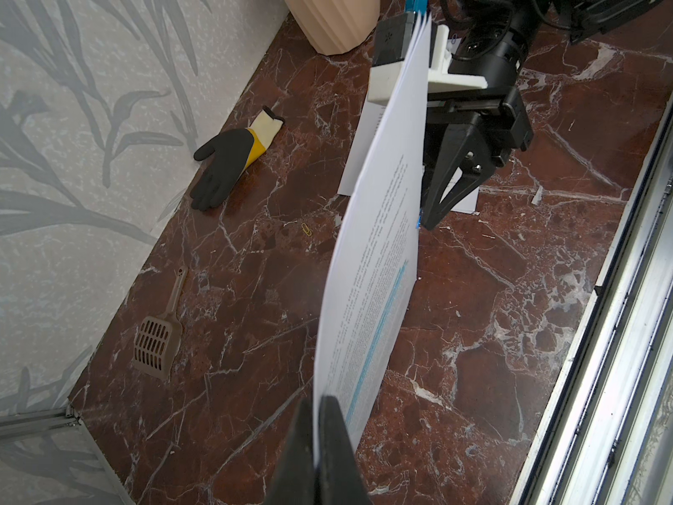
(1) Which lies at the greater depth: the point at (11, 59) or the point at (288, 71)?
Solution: The point at (288, 71).
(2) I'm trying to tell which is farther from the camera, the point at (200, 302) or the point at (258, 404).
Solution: The point at (200, 302).
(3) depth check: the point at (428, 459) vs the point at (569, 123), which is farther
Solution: The point at (569, 123).
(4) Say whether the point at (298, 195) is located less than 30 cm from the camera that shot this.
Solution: No.
